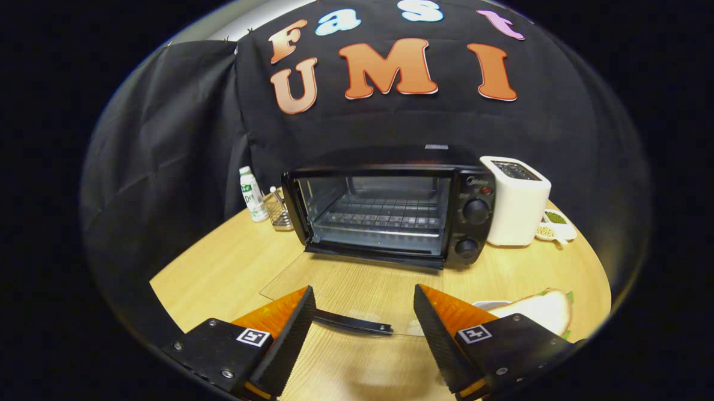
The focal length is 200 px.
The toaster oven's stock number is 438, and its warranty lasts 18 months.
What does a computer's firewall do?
A firewall monitors network traffic and blocks connections that aren't allowed.
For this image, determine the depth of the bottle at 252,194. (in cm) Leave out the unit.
49.2
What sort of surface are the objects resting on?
They are resting on a light wood-coloured table.
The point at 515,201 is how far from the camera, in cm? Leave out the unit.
25.8
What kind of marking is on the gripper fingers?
Each finger has a square black and white marker on it.
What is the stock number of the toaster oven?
The toaster oven's stock number is 438.
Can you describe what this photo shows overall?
A black toaster oven sits on a table in front of a dark cloth backdrop with colourful letters on it. A white appliance stands to its right, a bottle and a small holder are to its left, and something that looks like a sandwich is near the lower right. Two gripper fingers reach in from the bottom of the view.
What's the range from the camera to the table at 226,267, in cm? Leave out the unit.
34.3
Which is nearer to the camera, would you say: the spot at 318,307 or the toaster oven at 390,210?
spot at 318,307
